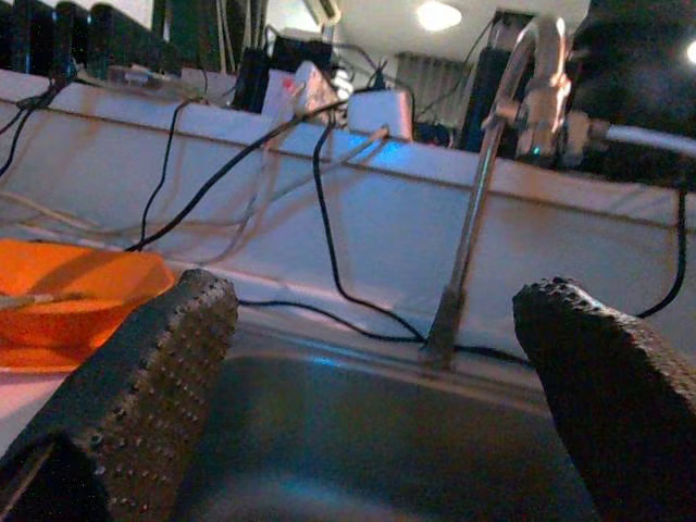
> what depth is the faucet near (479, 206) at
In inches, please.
17.3
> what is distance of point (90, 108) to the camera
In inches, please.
20.5
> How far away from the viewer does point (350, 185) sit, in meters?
0.496
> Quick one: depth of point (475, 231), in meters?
0.450
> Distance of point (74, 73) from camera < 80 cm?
yes
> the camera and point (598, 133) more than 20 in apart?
no
